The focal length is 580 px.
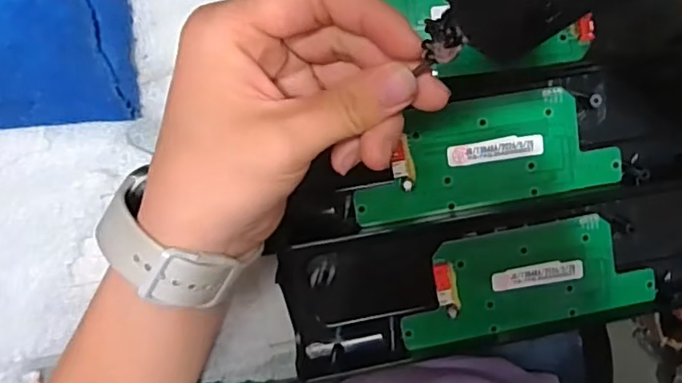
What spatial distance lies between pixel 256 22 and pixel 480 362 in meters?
0.338

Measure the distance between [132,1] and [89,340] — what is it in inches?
6.23

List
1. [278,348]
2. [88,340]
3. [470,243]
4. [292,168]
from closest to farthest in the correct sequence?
[292,168] → [88,340] → [470,243] → [278,348]

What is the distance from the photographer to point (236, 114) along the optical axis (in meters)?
0.210

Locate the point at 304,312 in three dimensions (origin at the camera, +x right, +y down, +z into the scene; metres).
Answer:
(-0.016, 0.062, 0.307)

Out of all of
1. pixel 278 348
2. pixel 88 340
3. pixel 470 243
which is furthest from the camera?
pixel 278 348

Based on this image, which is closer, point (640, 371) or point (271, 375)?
point (271, 375)

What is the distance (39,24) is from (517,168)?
0.236 meters

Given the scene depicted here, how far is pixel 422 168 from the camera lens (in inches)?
11.25

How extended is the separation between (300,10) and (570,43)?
0.478 feet

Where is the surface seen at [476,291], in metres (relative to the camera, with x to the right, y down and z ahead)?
(0.072, 0.052, 0.293)

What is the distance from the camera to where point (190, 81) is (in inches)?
8.62

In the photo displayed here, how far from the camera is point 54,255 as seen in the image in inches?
12.47

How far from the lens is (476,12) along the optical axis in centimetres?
16.5

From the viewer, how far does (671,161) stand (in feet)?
0.916

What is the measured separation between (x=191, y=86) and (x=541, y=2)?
0.126m

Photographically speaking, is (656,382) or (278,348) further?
(656,382)

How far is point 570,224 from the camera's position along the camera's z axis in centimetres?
28.4

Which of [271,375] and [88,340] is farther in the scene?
[271,375]

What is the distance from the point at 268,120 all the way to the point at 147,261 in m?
0.070

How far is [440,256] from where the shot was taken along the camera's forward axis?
0.290 m

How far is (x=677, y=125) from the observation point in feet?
0.917

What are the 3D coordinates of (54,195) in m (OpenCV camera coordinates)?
(-0.135, 0.003, 0.317)
